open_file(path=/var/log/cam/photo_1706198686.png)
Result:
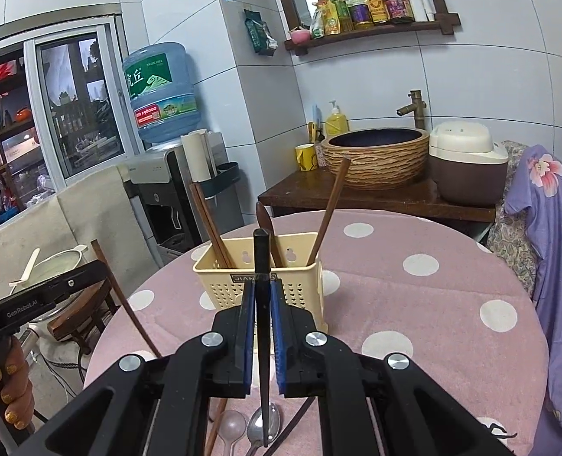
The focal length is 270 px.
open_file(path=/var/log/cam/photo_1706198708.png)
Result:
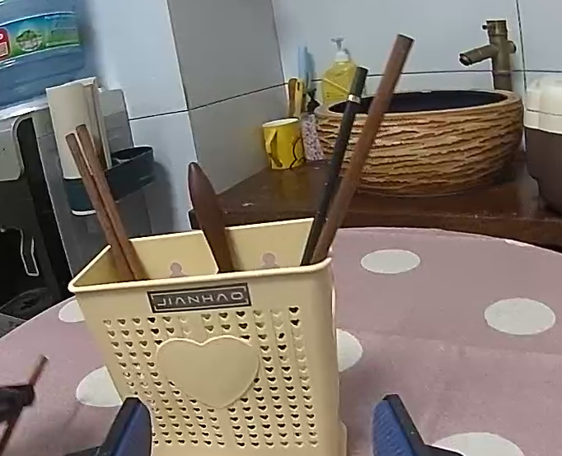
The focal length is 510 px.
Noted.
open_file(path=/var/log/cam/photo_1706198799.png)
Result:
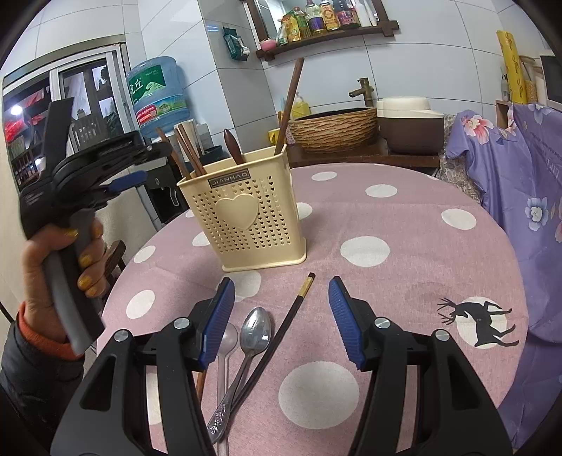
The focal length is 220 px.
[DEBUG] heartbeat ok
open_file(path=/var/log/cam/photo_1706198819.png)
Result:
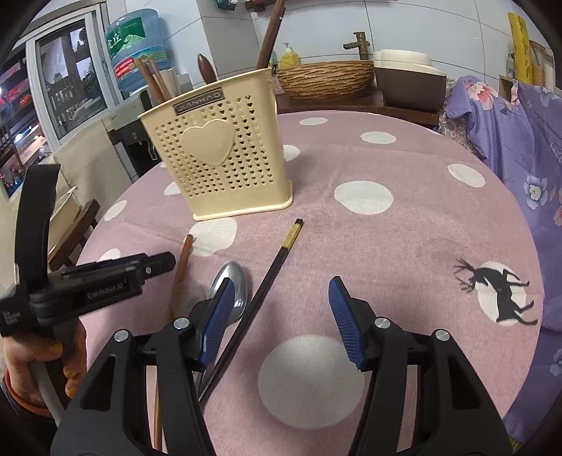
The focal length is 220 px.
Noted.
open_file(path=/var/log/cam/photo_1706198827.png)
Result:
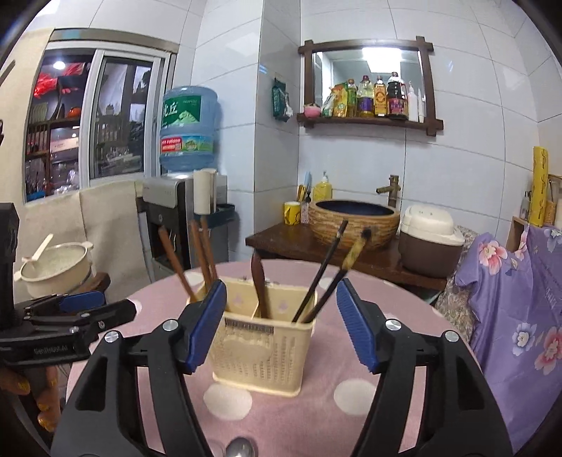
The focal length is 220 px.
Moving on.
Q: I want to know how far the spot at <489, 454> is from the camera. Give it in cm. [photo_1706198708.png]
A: around 29 cm
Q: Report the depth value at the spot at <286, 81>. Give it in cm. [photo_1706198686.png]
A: around 105 cm
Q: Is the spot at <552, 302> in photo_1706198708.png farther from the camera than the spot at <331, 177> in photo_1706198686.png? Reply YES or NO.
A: NO
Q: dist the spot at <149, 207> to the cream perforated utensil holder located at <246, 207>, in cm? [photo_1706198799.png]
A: around 100 cm
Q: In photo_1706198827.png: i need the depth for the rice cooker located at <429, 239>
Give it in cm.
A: around 51 cm
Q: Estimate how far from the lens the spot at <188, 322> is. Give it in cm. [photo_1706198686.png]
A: around 43 cm
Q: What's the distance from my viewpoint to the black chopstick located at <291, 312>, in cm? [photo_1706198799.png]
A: around 23 cm
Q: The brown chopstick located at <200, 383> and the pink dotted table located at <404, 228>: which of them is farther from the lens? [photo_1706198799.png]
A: the pink dotted table
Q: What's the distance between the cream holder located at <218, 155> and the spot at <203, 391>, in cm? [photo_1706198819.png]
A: around 21 cm
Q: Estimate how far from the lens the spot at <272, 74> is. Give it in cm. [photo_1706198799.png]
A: around 101 cm
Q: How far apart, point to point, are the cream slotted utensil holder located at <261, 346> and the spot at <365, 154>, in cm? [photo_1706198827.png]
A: around 104 cm
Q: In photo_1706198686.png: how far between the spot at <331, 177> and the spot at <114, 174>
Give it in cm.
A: around 89 cm
